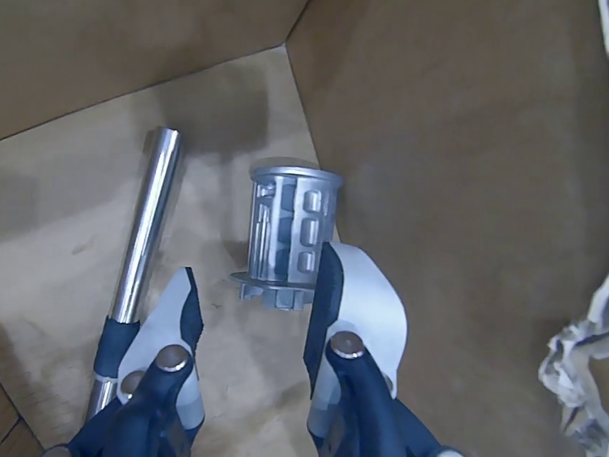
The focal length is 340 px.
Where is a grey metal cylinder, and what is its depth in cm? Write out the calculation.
Pixel: (293, 201)
Opposite edges: (272, 307), (299, 166)
Span in the image = √((299 − 272)² + (307 − 166)²) = 144 px
Physical span ≈ 6.6 cm
Distance from the camera = focal length × physical span ÷ span in the image = 340 × 6.6 ÷ 144 = 15.6 cm
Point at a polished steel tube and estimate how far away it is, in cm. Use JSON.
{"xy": [167, 147], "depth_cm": 17.0}
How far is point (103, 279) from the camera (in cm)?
19.1
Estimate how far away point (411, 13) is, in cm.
9.4
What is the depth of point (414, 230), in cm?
13.3
